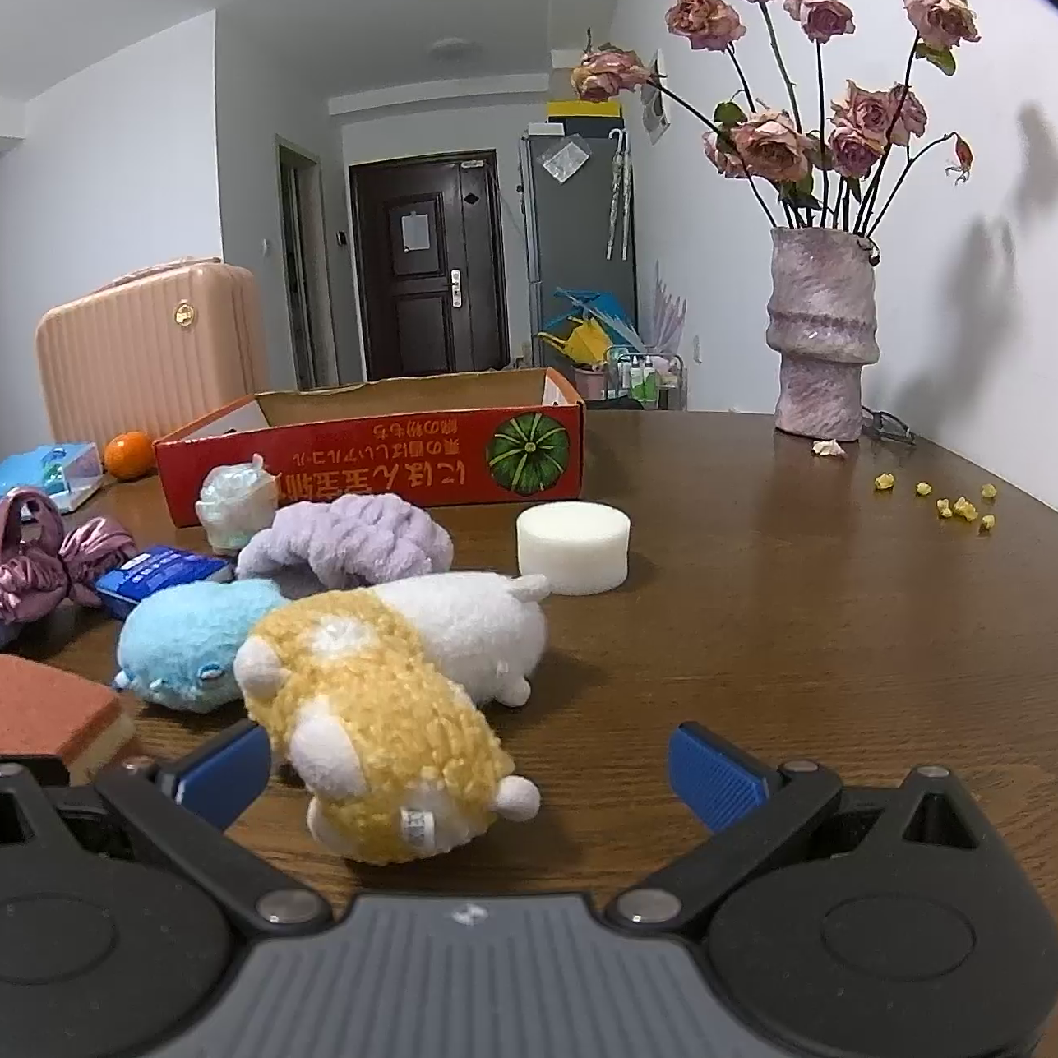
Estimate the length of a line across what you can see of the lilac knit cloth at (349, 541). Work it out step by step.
Actual size ≈ 10.2 cm
Edge pixels: (238, 560), (438, 526)
Size in pixels = √((438 − 238)² + (560 − 526)²) = 203 px
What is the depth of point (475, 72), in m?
3.266
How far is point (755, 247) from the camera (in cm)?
118.9
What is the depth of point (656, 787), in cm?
18.7
